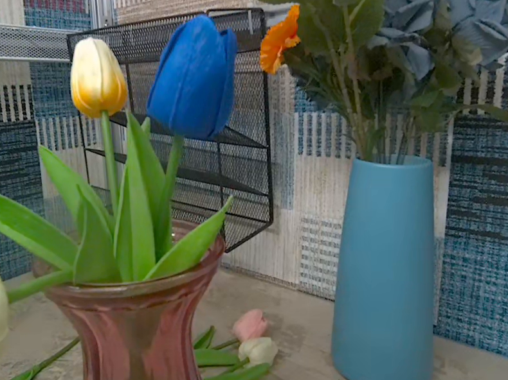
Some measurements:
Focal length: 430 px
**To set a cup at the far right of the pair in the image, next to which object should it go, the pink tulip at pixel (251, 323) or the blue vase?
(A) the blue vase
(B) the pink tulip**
A

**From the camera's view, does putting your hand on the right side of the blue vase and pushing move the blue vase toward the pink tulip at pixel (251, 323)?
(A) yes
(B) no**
A

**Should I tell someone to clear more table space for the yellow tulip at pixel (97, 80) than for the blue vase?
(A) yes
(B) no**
B

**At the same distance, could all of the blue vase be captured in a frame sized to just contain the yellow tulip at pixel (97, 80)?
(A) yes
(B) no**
B

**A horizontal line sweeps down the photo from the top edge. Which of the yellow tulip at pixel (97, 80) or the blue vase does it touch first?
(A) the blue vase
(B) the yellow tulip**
B

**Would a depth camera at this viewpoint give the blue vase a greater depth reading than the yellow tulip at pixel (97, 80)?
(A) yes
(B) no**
A

